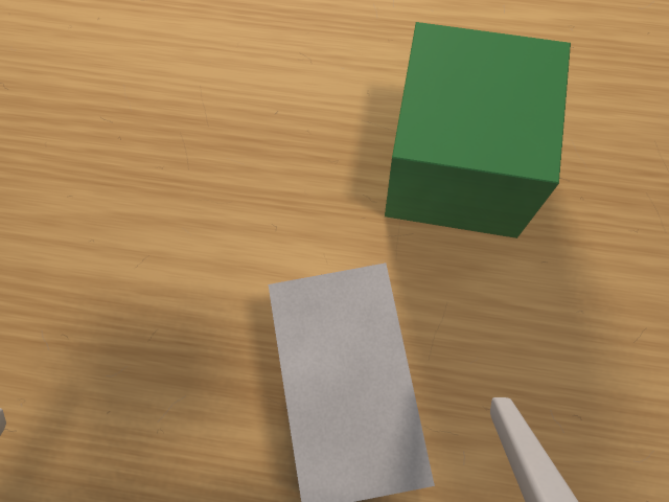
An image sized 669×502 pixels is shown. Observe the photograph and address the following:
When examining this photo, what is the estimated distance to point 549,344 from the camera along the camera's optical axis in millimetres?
205

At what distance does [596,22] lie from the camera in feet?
0.798

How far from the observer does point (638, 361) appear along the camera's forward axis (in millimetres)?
202

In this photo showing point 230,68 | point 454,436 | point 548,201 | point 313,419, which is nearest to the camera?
point 313,419

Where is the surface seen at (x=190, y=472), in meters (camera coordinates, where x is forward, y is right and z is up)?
(0.196, -0.046, -0.071)

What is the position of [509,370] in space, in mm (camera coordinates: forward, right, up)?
(202, 58, -39)

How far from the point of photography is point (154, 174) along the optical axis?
0.229 m

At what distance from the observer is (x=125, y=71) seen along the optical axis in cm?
24.3

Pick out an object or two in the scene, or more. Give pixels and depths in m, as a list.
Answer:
- block (348,387): 0.157 m

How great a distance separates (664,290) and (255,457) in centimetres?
14.8

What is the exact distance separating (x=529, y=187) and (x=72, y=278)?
0.157 meters

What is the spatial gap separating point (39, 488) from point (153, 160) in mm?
118

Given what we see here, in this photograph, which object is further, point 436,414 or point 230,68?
point 230,68

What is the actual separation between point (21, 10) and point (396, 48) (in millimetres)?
156

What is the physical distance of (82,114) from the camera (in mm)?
238

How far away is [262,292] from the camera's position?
0.700 ft

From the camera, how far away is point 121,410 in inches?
7.97

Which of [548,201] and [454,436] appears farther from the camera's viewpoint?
[548,201]
